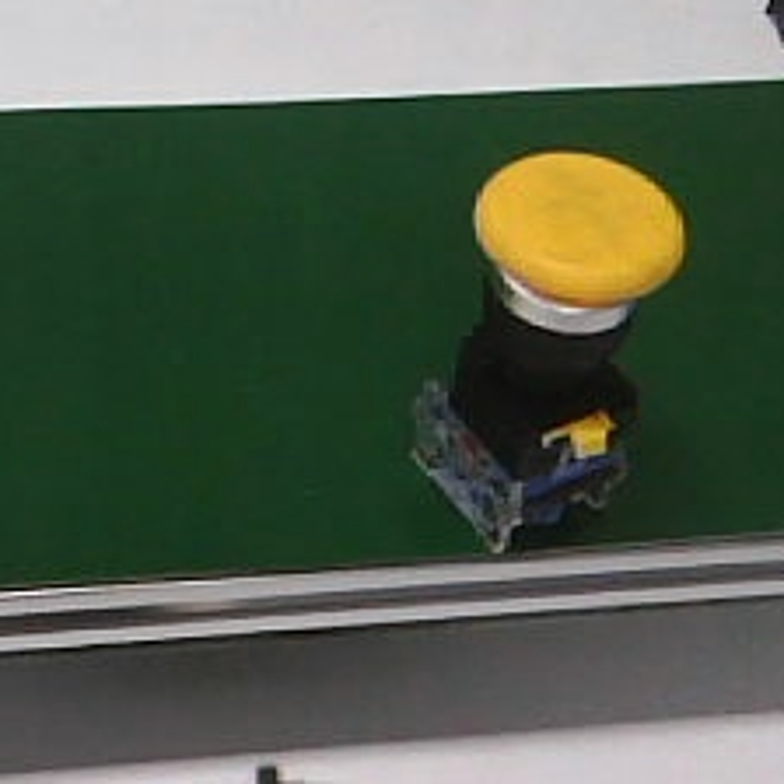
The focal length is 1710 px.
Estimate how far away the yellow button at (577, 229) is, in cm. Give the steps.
Real size ~ 3.8 cm
Edges: (477, 229), (684, 229)
Size in pixels = 684 - 477 = 207 px
Depth = focal length * real size / size in pixels = 1710 * 3.8 / 207 = 31.4 cm
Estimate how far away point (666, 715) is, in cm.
41.6
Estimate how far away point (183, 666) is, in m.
0.417
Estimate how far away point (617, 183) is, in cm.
32.5
